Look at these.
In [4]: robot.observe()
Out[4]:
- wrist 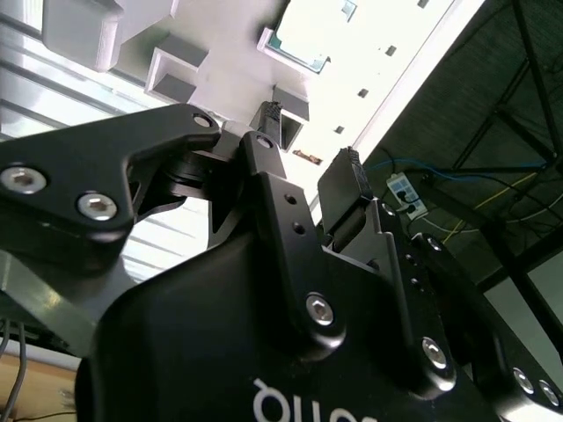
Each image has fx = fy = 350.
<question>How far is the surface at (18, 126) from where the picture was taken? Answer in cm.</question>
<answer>33.7 cm</answer>
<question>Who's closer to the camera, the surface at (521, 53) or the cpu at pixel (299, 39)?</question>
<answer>the cpu at pixel (299, 39)</answer>
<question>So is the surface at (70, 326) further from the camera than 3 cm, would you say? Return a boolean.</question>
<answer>true</answer>
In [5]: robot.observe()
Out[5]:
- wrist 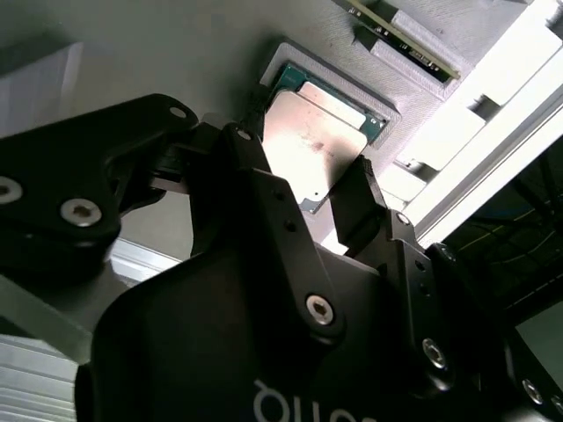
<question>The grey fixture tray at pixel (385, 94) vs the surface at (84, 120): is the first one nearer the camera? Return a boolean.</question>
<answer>false</answer>
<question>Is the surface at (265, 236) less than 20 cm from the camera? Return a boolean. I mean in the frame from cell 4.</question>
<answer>true</answer>
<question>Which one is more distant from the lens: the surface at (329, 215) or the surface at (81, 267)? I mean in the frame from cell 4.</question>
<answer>the surface at (329, 215)</answer>
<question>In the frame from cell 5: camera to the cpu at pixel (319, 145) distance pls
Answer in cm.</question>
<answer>14.7 cm</answer>
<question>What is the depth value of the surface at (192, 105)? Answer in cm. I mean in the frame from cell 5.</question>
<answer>15.1 cm</answer>
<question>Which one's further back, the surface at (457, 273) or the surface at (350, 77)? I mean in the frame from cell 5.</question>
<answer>the surface at (350, 77)</answer>
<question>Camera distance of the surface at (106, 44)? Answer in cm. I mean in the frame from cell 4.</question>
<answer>15.2 cm</answer>
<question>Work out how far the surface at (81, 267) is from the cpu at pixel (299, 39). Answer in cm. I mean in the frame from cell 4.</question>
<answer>24.7 cm</answer>
